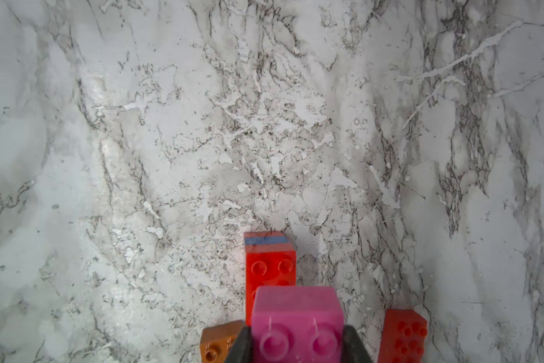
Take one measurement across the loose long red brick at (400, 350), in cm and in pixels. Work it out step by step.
Real size ≈ 3.8 cm
Opposite edges: (380, 347), (422, 354)
Apparent size = √((422 - 380)² + (354 - 347)²) = 43 px
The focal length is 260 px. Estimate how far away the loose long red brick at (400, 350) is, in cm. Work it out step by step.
Depth = focal length × real size / apparent size = 260 × 3.8 / 43 = 23.0 cm
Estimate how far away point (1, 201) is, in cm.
17.4
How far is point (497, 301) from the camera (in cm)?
28.4
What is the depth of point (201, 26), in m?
0.198
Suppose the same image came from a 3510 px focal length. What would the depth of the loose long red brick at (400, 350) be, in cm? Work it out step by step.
Depth = focal length × real size / apparent size = 3510 × 3.8 / 43 = 310.2 cm
